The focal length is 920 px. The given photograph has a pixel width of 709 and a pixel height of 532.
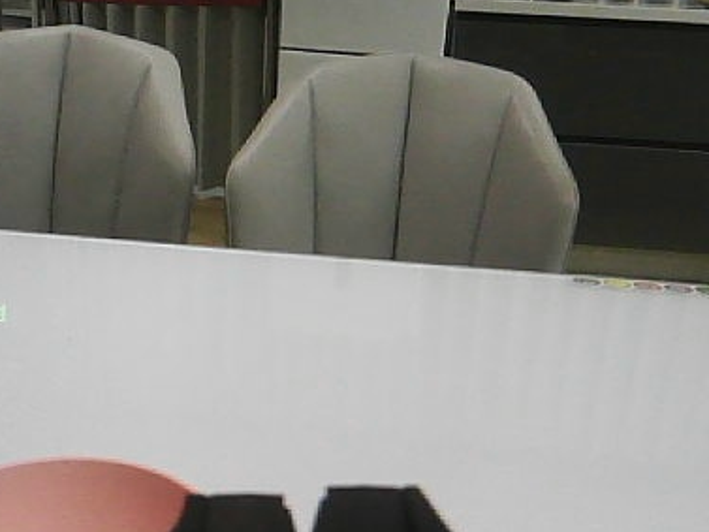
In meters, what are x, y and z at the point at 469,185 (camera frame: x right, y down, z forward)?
(0.160, -0.113, 1.326)

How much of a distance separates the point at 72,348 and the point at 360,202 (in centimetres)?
73.6

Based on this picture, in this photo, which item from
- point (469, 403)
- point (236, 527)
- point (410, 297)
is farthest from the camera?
point (410, 297)

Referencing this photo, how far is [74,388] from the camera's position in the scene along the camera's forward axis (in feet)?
1.99

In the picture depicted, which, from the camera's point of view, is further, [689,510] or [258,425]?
[258,425]

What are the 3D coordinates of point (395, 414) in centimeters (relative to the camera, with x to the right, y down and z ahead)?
(2.7, 9.7, 60.4)

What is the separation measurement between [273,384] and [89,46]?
0.95 meters

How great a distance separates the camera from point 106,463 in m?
0.41

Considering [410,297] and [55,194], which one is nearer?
[410,297]

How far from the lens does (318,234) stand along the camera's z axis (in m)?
1.34

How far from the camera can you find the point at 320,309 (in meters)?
0.79

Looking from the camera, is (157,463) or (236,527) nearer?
(236,527)

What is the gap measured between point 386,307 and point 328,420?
22.0 centimetres

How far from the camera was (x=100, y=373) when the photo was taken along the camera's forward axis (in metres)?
0.63

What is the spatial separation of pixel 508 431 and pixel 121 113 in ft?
3.12

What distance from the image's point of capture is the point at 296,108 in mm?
1319

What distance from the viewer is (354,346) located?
0.71 meters

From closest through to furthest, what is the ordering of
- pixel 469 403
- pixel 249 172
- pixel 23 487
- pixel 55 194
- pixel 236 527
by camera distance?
pixel 236 527 → pixel 23 487 → pixel 469 403 → pixel 249 172 → pixel 55 194

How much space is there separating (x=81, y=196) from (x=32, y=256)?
1.811ft

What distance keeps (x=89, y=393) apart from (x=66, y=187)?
0.88 metres

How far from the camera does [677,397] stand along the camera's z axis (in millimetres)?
668

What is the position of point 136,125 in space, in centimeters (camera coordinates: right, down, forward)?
(-31.9, -20.6, 134.6)

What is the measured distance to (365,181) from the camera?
1353 mm
